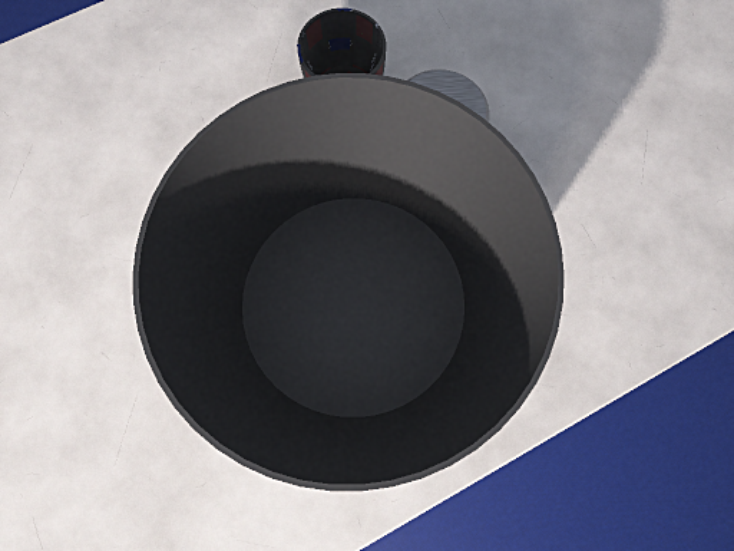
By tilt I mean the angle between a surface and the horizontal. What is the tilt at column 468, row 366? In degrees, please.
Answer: 76
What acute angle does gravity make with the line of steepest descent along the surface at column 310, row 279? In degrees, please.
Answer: 90
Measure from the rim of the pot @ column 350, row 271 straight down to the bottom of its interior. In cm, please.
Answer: 12.8
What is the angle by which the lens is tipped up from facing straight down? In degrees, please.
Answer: 14
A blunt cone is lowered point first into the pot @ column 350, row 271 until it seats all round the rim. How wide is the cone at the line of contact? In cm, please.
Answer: 25.2
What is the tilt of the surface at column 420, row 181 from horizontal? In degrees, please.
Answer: 76
